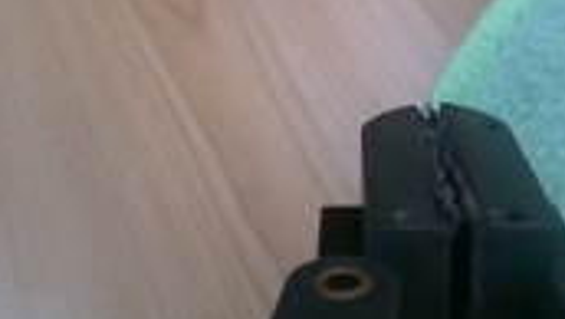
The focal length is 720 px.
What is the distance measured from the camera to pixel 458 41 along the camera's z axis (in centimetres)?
18.1

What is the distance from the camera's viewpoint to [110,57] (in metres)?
0.192

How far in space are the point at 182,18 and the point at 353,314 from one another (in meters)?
0.141

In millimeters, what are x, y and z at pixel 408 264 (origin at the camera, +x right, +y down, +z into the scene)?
(14, 11, 77)

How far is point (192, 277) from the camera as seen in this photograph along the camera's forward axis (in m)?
0.165

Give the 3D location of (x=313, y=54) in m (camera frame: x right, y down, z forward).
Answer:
(0.008, -0.027, 0.185)

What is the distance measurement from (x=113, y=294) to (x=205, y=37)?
69mm

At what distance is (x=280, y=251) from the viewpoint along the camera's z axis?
6.49 inches

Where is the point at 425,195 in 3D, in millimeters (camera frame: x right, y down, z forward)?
(17, 4, 82)

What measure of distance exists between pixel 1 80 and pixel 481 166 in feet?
0.477

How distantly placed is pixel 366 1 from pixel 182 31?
5.0 centimetres

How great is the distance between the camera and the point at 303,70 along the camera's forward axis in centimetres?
18.3

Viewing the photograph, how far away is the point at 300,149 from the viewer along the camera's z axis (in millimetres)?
174

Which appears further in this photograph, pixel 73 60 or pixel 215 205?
pixel 73 60

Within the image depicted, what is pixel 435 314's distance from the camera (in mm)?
78

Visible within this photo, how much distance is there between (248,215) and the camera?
0.169 metres

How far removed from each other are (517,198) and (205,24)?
0.130 m

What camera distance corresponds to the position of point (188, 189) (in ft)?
0.571

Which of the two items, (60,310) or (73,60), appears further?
(73,60)
